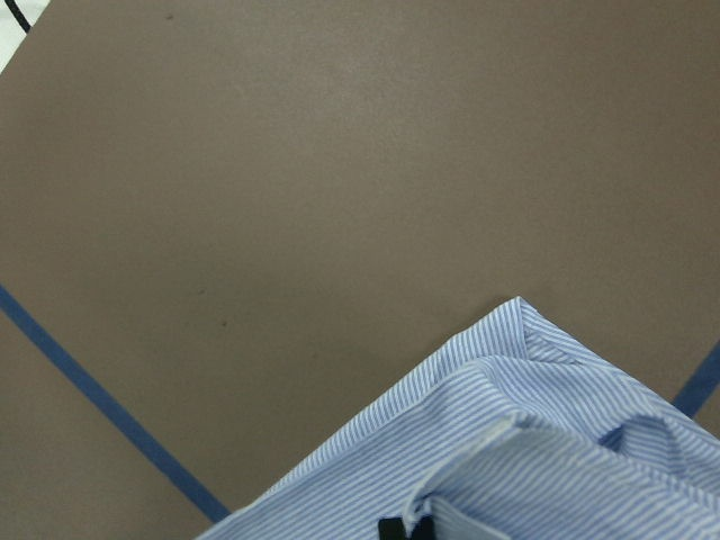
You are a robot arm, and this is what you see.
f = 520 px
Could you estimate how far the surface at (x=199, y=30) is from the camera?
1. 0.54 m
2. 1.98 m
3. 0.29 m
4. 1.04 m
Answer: 3.
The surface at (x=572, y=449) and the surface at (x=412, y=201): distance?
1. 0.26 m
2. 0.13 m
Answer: 2.
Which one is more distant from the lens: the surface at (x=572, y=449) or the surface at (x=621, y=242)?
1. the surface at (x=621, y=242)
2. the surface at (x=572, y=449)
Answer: 1.
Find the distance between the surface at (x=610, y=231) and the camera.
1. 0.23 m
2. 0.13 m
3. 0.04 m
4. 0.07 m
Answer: 1.
